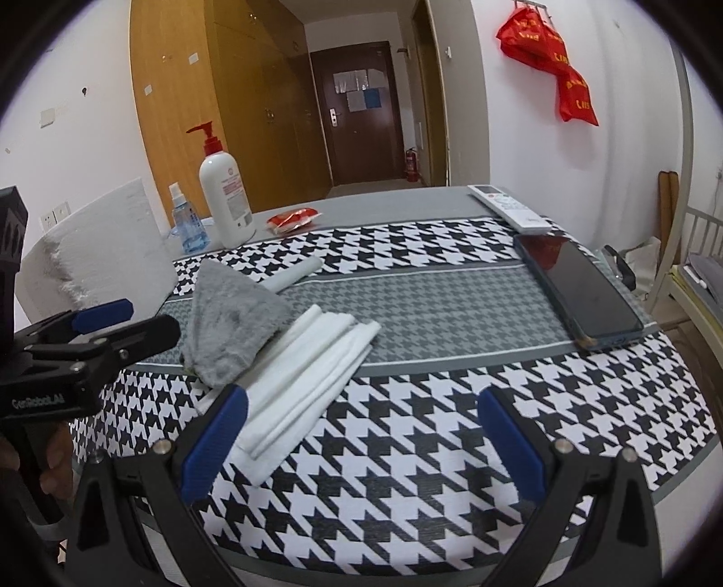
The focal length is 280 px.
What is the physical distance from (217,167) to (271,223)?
123mm

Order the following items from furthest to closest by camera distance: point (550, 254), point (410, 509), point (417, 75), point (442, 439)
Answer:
point (417, 75) > point (550, 254) > point (442, 439) > point (410, 509)

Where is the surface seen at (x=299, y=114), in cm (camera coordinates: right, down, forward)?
(-63.4, -195.9, 226.9)

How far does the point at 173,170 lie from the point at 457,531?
5.995ft

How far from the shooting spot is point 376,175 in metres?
3.531

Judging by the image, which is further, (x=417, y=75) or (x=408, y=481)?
(x=417, y=75)

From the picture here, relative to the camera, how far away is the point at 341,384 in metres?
0.162

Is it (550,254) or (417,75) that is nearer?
(550,254)

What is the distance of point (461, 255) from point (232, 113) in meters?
1.559

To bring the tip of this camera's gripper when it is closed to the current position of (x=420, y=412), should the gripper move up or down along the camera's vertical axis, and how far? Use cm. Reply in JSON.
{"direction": "down", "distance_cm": 2.1}

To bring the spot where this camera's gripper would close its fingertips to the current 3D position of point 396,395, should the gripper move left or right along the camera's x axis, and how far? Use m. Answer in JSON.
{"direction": "right", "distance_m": 0.019}

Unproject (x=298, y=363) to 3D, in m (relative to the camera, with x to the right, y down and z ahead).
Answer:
(-0.039, 0.035, 0.167)

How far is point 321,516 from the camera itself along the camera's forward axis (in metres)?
0.103

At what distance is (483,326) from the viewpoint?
18.6 cm

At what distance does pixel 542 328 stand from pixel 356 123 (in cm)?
380.2

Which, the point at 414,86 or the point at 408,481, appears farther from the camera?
the point at 414,86

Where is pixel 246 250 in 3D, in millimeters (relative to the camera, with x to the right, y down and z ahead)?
(-163, -81, 364)

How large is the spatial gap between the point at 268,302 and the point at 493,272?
19.6 centimetres

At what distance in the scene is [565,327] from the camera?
168 mm

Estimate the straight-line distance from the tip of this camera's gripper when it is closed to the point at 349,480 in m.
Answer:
0.051

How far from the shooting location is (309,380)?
6.32 inches

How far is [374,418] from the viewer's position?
0.475 ft

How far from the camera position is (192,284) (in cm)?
31.3

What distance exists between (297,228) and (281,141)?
197.1cm

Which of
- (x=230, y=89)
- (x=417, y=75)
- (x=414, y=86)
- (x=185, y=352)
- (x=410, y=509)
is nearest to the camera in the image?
(x=410, y=509)

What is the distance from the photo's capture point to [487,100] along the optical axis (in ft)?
2.807

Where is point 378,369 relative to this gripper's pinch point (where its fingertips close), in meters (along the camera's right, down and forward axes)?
(0.009, 0.003, 0.043)
